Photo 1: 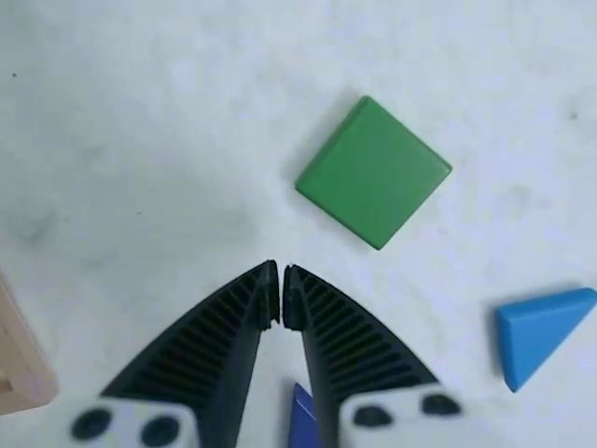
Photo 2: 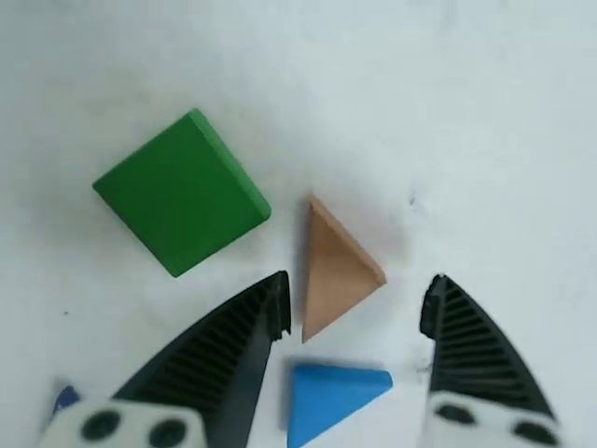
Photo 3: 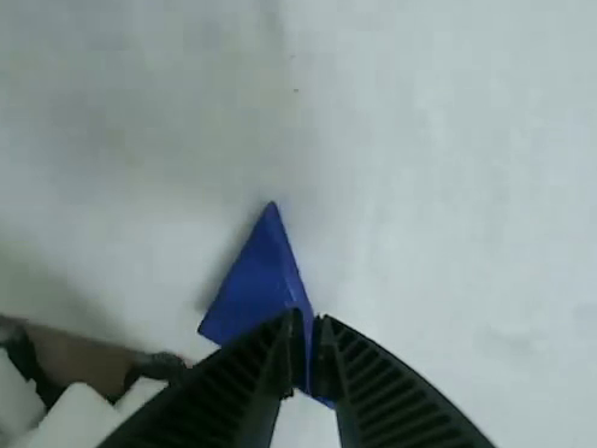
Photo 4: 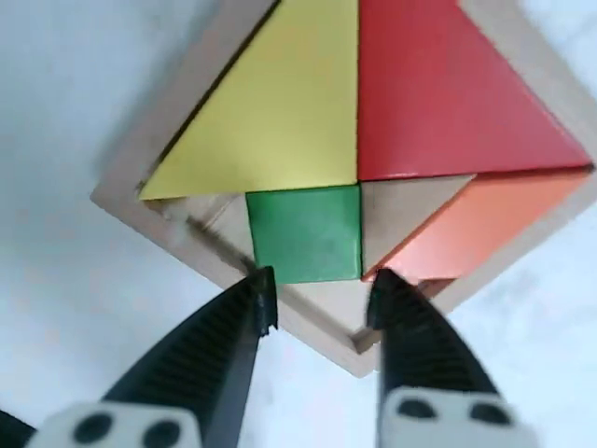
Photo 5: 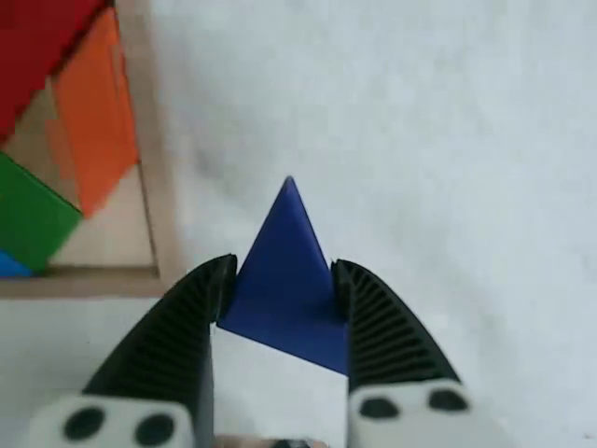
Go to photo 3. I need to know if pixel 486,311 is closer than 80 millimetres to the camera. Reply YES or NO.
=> NO
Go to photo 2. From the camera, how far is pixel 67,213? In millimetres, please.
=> 133 millimetres
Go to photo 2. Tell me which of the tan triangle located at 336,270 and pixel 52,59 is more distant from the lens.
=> the tan triangle located at 336,270
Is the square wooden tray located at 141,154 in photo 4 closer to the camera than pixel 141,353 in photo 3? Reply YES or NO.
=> YES
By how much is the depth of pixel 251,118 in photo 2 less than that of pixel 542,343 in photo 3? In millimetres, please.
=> 35 millimetres
